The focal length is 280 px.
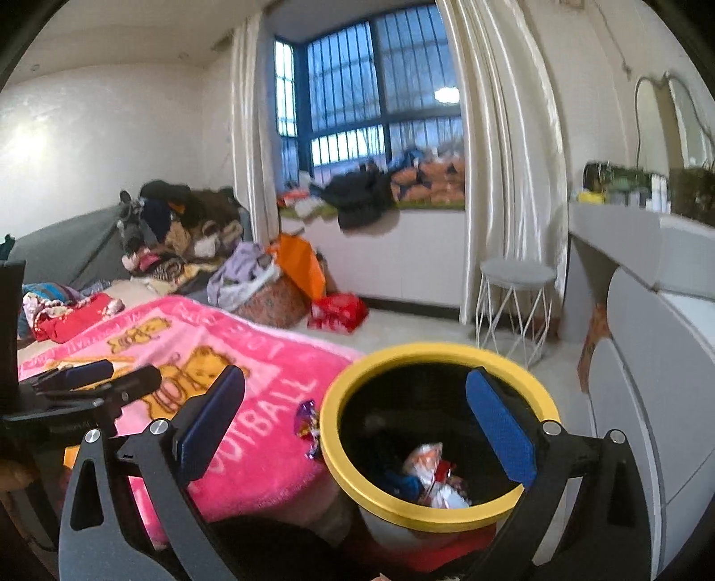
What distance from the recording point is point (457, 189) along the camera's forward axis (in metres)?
1.305

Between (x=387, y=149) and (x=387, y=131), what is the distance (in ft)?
0.544

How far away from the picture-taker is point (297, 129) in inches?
96.87

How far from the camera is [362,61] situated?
1.921m

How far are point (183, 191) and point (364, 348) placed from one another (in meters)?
1.572

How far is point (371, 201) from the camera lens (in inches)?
60.27

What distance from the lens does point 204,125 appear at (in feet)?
7.322

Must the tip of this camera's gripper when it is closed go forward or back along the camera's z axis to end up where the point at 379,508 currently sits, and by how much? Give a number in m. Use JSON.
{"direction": "forward", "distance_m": 0.037}

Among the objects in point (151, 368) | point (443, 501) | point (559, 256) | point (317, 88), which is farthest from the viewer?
point (317, 88)

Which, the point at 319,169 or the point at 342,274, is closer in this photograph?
the point at 342,274

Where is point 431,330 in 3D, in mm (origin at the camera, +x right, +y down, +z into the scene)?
(432, 216, 1523)

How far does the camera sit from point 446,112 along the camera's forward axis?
5.758 feet

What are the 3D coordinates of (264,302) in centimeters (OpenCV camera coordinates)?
(-53.8, 5.6, 155.3)

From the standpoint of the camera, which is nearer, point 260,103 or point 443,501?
point 443,501

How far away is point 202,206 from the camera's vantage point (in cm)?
167.9

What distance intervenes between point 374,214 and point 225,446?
1.451m

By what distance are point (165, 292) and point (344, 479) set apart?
5.808 feet

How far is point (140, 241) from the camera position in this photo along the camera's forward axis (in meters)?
1.388

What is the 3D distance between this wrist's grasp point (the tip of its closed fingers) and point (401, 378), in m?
0.270

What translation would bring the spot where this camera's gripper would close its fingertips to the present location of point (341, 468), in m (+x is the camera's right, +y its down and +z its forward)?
(-0.014, 0.116, 0.074)

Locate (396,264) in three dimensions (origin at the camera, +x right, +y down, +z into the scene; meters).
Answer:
(0.246, -0.173, 1.662)

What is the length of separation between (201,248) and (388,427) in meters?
1.778

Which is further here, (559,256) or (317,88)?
(317,88)

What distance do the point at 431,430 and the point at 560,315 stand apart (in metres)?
1.215

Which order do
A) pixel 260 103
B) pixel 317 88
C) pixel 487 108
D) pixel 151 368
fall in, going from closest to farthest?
1. pixel 151 368
2. pixel 487 108
3. pixel 260 103
4. pixel 317 88

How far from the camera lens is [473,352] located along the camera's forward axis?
1.195ft

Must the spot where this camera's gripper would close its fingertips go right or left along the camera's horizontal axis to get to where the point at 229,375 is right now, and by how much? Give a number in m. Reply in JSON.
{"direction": "left", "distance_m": 0.050}
